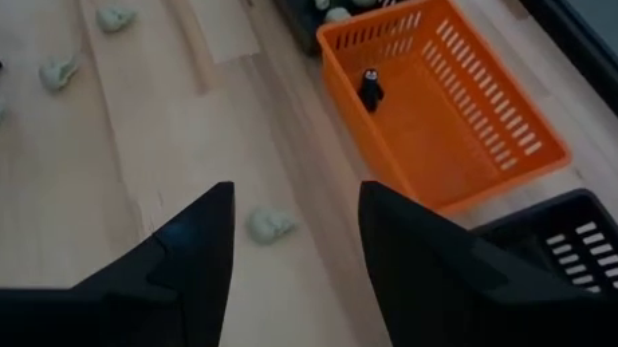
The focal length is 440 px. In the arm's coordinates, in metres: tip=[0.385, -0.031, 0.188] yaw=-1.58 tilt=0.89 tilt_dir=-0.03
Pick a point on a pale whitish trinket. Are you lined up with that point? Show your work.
Pale whitish trinket: at (271, 223)
Spot straight below the gripper: (261, 308)
Offset right in the picture: about 0.007 m
Offset up in the picture: about 0.052 m
Picture right, in the arm's axes = (cos(yaw), sin(yaw)) = (cos(-1.58), sin(-1.58)) = (-0.009, -1.000)
Picture up, in the arm's axes = (-sin(yaw), cos(yaw)) = (1.000, -0.009)
Move = offset right * picture right + offset up * picture up = 0.007 * (-0.009, -1.000) + 0.052 * (1.000, -0.009) = (0.052, -0.007) m
Target = tip + move = (0.385, -0.031) + (0.052, -0.007) = (0.437, -0.038) m
Length of the move = sqrt(0.052^2 + (-0.007)^2) = 0.052 m
Lined up (within 0.02 m)? 0.052 >= 0.02, so no
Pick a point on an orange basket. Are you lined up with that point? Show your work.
Orange basket: at (456, 138)
Spot straight below the gripper: (261, 308)
Offset right in the picture: about 0.153 m
Offset up in the picture: about 0.123 m
Picture right, in the arm's axes = (cos(yaw), sin(yaw)) = (cos(-1.58), sin(-1.58)) = (-0.009, -1.000)
Picture up, in the arm's axes = (-sin(yaw), cos(yaw)) = (1.000, -0.009)
Move = offset right * picture right + offset up * picture up = 0.153 * (-0.009, -1.000) + 0.123 * (1.000, -0.009) = (0.122, -0.154) m
Target = tip + move = (0.385, -0.031) + (0.122, -0.154) = (0.507, -0.185) m
Length of the move = sqrt(0.122^2 + (-0.154)^2) = 0.196 m
Lined up (within 0.02 m)? 0.196 >= 0.02, so no
